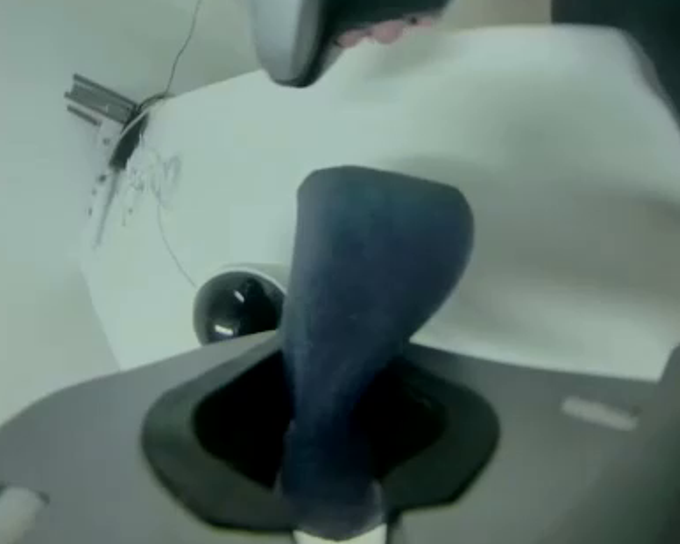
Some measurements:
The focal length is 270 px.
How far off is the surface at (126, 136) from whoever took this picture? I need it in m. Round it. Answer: 0.48 meters
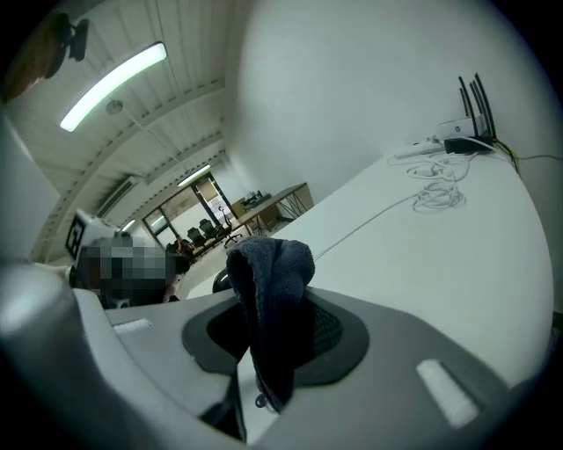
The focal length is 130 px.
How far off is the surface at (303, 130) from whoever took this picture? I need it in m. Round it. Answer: 1.03 meters
